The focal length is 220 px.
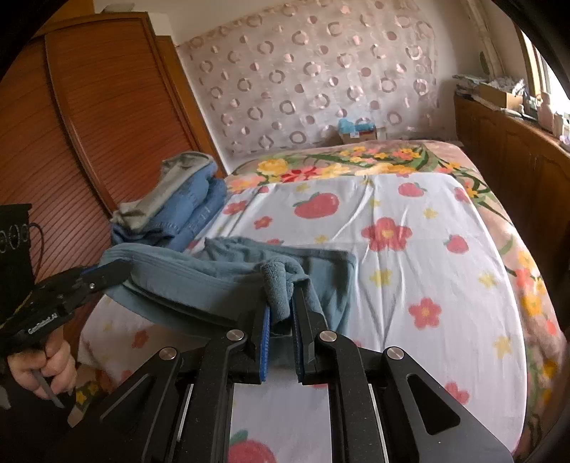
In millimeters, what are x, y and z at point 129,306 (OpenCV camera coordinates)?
(-125, 59, 146)

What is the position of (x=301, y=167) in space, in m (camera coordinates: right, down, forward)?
(0.130, -0.390, 1.224)

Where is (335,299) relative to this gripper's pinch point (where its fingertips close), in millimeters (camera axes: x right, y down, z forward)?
(55, 28, 78)

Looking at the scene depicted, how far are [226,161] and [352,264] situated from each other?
234.7cm

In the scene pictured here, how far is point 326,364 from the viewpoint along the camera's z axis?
6.5cm

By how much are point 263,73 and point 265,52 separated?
21.5 cm

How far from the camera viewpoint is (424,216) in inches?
10.30

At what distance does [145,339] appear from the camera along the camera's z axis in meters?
0.239

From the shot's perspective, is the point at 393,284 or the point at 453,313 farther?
the point at 393,284

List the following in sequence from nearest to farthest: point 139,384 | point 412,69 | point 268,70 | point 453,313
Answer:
point 139,384 → point 453,313 → point 412,69 → point 268,70

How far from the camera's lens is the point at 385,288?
0.205 meters

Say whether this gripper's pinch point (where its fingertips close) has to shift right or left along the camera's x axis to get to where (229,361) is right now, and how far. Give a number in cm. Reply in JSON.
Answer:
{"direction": "left", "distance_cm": 1.8}

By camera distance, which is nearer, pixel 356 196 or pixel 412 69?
pixel 356 196

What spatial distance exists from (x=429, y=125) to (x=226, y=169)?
7.119ft

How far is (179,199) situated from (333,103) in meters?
1.818

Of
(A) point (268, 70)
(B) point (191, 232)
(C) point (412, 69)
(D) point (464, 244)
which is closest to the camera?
(D) point (464, 244)

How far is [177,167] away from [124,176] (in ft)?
1.975

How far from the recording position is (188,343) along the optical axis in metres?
0.222

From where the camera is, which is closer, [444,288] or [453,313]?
[453,313]

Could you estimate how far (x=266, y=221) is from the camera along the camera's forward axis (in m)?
0.373

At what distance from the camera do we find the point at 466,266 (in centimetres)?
18.0

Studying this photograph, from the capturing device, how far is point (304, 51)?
4.492 ft

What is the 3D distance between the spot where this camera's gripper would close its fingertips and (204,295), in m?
0.050

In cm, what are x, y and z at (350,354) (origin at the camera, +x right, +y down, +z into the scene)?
(2.4, 4.0, 6.4)

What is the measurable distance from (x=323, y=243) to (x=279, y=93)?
191.0 centimetres

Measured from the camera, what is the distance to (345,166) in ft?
3.543

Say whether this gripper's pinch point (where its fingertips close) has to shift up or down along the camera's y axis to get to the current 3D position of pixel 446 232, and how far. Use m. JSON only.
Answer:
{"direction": "up", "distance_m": 0.040}
